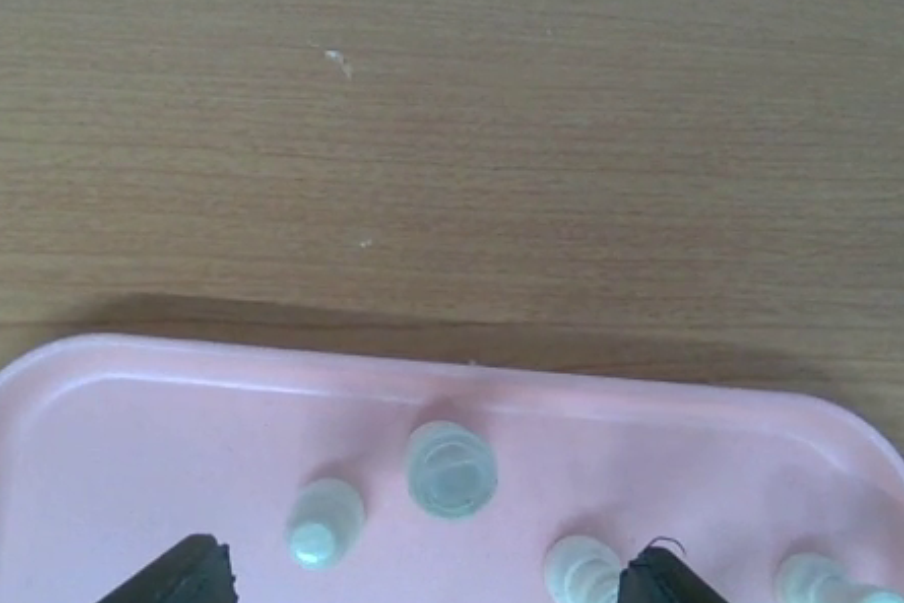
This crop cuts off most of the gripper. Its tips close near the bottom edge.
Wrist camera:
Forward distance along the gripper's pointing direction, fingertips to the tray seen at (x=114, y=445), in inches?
3.2 inches
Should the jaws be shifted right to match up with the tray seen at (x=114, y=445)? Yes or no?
No
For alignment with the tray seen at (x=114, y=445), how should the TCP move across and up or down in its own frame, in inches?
Left: 3.0 inches, then down: 1.5 inches
